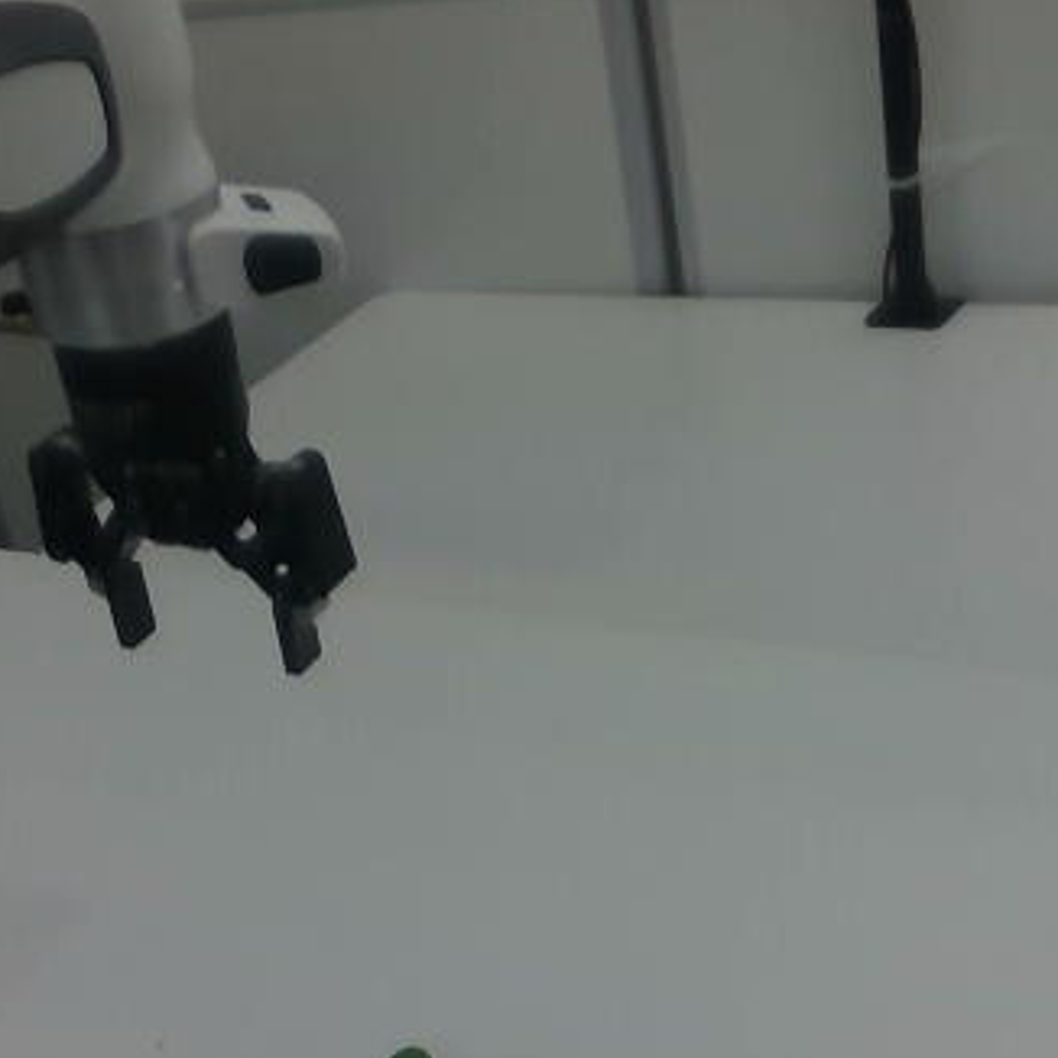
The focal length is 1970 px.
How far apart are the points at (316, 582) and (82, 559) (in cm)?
13.1
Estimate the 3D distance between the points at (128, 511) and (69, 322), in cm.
10.3
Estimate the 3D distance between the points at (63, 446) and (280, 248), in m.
0.152
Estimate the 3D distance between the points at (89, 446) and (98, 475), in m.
0.042
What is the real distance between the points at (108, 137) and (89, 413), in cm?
13.4
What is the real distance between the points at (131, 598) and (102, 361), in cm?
14.7
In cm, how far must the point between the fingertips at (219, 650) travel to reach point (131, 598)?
4.9
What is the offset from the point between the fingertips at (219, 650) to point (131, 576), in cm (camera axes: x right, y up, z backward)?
-4.1, 3.5, -0.4
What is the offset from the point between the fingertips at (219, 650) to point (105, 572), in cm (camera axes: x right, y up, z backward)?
-5.0, 3.5, 1.3
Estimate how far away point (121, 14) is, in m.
0.725
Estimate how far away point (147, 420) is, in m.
0.809
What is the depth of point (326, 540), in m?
0.857
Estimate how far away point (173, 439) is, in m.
0.815
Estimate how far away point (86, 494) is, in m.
0.904
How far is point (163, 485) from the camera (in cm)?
85.5
